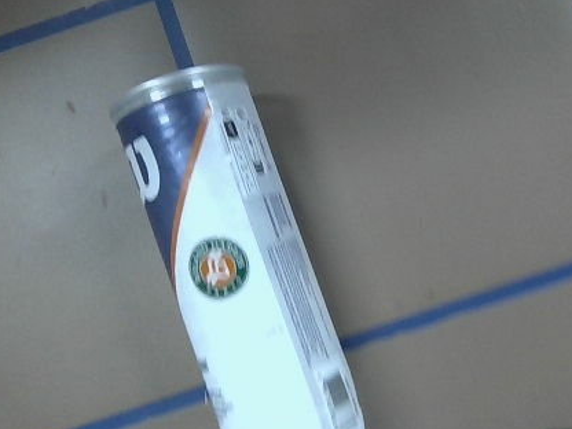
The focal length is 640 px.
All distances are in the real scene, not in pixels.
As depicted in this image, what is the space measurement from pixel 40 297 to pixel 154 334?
71mm

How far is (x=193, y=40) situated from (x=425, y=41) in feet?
0.454

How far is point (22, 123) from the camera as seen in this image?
0.383 m

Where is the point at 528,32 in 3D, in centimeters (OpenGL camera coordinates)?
(14.4, 10.8, -37.8)

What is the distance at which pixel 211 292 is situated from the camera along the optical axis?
0.303 m

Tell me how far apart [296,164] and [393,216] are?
0.215 feet

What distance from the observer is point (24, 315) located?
380 mm

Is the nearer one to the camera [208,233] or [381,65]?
[208,233]

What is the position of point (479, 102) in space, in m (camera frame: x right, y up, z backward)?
(0.115, 0.066, -0.377)

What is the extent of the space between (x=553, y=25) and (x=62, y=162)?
11.93 inches

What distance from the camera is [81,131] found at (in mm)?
382

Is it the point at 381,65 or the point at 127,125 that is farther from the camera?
the point at 381,65

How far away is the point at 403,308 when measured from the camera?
1.229 ft

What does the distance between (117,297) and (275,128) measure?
0.137m

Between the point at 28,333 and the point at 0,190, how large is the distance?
87mm

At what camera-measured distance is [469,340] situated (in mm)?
373

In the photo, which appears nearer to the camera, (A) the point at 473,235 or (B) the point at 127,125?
(B) the point at 127,125

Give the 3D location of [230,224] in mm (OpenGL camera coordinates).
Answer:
(-26, -5, -302)

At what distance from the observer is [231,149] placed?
30.9cm

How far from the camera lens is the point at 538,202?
375 mm

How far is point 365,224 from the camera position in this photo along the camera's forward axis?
1.236ft
